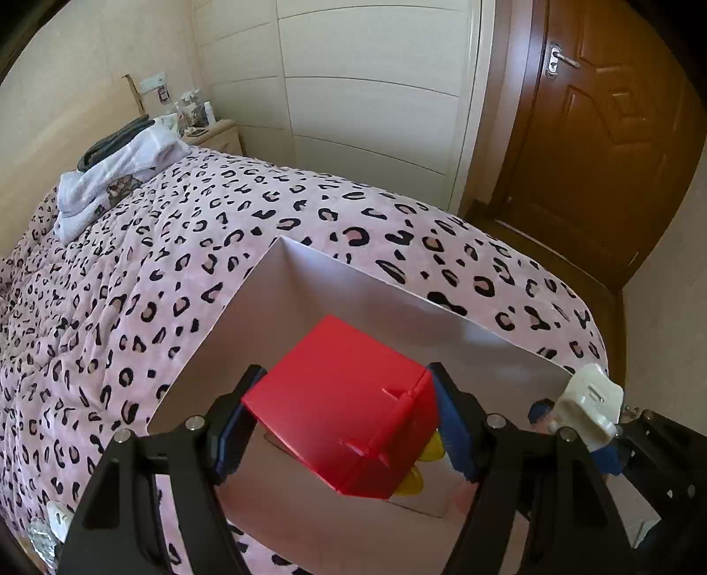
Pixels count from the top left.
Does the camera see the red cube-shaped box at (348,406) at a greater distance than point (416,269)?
No

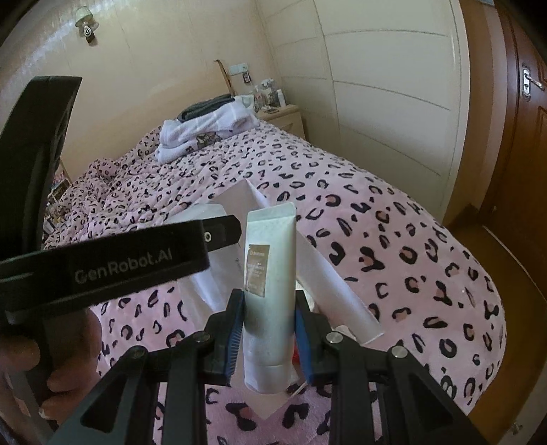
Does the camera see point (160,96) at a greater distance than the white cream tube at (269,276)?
Yes

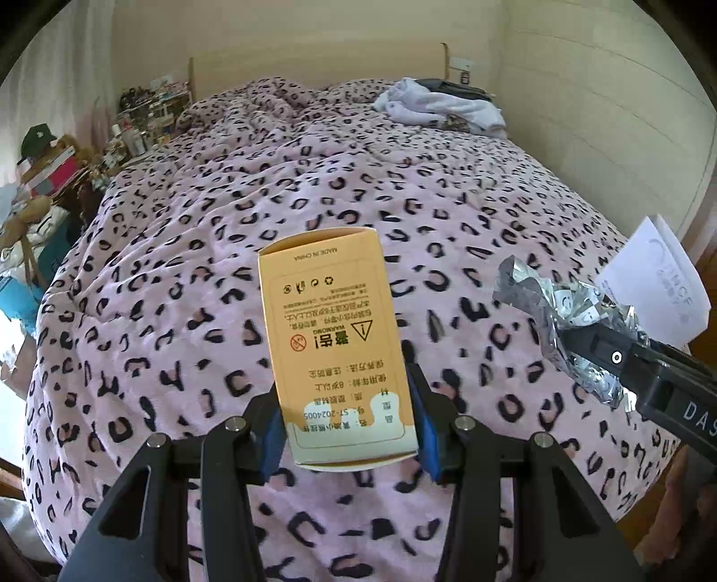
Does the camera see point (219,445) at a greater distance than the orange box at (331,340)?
No

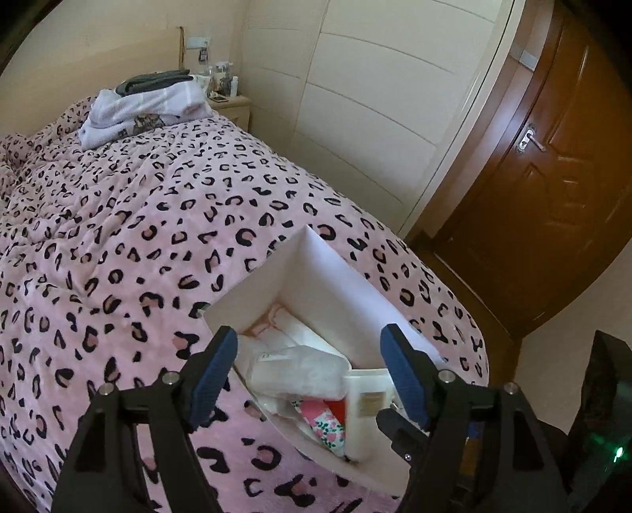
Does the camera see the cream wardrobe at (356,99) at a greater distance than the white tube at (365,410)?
Yes

